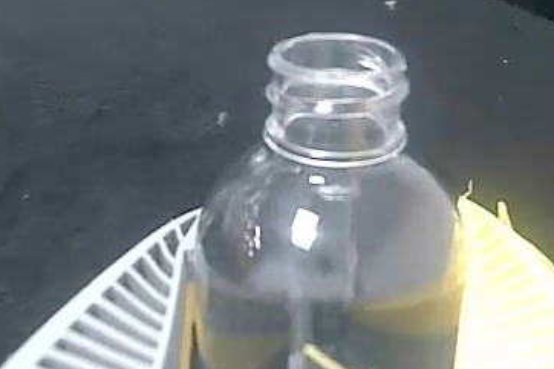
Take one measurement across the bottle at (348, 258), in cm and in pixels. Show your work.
Actual size ≈ 4.2 cm
Edge pixels: (192, 258), (459, 258)
Size in the image = 459 - 192 = 267 px
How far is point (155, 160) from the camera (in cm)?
27.5
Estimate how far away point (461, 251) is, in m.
0.109
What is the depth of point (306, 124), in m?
0.101
